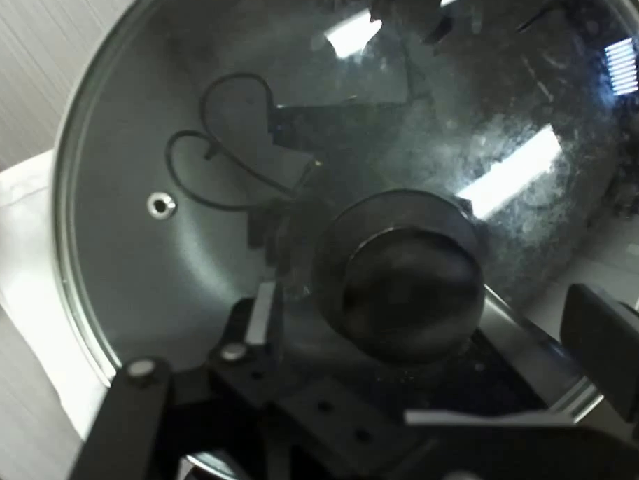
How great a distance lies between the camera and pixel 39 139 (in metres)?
0.290

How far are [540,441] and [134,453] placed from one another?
7.1 centimetres

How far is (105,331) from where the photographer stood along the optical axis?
0.670 ft

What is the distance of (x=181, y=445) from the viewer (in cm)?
11.1

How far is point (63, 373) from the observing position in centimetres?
32.8

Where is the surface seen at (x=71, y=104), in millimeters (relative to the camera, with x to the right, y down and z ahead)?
(-84, -46, 176)

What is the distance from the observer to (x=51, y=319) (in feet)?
1.039

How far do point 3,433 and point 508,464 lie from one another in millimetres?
365

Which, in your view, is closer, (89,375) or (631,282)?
(631,282)

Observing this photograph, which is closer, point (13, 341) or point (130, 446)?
point (130, 446)

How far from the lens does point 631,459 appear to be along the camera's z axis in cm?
7.7

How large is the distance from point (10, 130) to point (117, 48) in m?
0.150

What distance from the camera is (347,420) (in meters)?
0.088

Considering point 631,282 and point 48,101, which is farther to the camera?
point 48,101

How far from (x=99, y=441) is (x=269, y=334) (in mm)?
46

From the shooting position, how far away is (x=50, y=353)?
32.4 centimetres

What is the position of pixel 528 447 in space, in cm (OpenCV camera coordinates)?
(3.7, 3.7, 9.0)

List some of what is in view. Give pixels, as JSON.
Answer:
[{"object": "round black knob", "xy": [412, 294]}]
